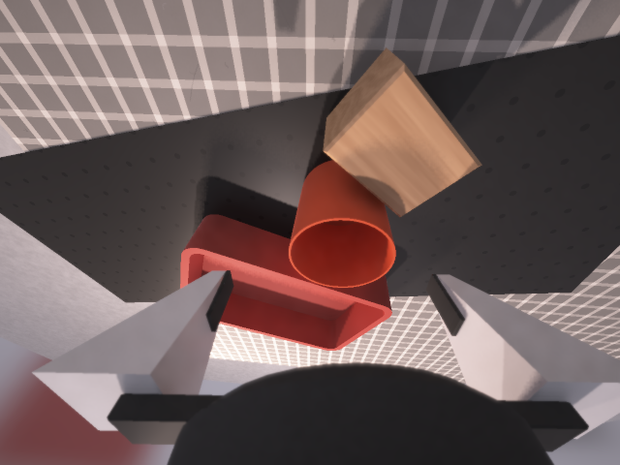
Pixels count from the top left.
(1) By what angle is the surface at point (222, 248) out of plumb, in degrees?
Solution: 0°.
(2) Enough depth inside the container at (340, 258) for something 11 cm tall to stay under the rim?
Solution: No.
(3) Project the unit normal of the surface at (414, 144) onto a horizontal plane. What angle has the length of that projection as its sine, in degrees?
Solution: 0°.
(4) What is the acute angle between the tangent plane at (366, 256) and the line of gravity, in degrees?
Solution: 0°.
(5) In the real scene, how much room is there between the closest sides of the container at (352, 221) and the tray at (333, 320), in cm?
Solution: 3 cm.
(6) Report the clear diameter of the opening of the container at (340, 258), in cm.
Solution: 6 cm.
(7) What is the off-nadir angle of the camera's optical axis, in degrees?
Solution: 44°.
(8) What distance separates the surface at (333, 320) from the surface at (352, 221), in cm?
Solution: 18 cm.
